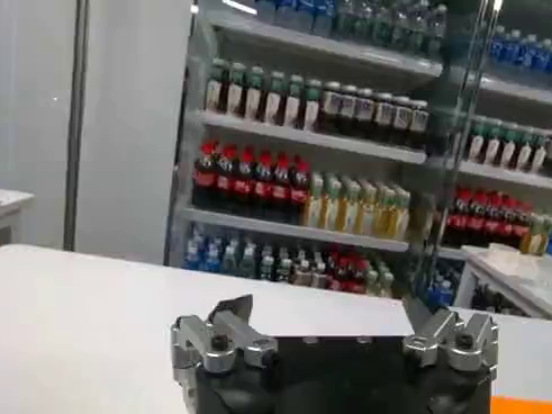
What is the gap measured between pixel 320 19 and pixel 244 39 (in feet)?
1.032

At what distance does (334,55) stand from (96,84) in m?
1.221

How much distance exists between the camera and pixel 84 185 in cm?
201.0

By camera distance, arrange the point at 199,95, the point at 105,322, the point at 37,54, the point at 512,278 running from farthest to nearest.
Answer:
the point at 37,54 > the point at 199,95 > the point at 512,278 > the point at 105,322

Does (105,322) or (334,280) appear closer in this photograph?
(105,322)

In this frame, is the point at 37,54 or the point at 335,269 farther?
the point at 37,54

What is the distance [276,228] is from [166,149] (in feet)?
2.839

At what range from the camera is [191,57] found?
1.260m

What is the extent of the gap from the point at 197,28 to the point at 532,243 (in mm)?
1575

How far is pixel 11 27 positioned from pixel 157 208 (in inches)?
41.97

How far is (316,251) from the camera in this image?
5.357ft

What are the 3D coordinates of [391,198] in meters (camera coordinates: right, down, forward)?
(0.466, -0.034, 1.455)

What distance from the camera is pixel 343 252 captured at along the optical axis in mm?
1586

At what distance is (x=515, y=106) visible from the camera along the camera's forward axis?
155.6cm

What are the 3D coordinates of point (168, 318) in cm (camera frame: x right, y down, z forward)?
(-15.5, 16.2, 54.9)

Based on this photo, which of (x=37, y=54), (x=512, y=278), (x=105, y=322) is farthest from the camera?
(x=37, y=54)

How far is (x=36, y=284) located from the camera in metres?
0.593

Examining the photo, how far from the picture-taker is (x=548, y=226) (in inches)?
58.98

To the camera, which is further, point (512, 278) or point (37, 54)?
point (37, 54)

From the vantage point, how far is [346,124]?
56.45 inches

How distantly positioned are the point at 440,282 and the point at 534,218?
0.498 metres

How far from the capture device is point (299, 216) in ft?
4.874

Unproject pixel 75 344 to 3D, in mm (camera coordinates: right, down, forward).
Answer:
(-240, 166, 465)
